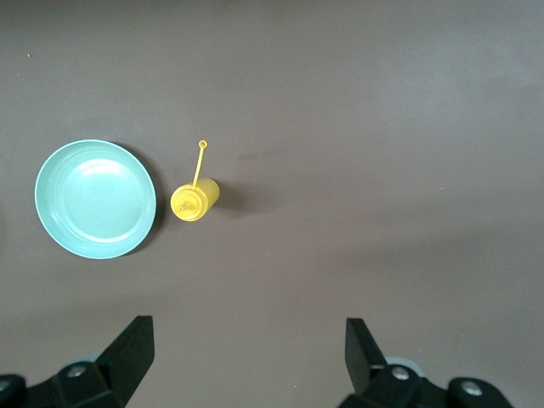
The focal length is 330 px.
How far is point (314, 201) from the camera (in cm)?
56.7
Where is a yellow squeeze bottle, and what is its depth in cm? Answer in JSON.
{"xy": [191, 200], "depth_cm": 41.4}
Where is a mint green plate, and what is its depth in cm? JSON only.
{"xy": [95, 199], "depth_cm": 55.4}
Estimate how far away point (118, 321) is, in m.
0.60
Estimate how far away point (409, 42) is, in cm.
53.0
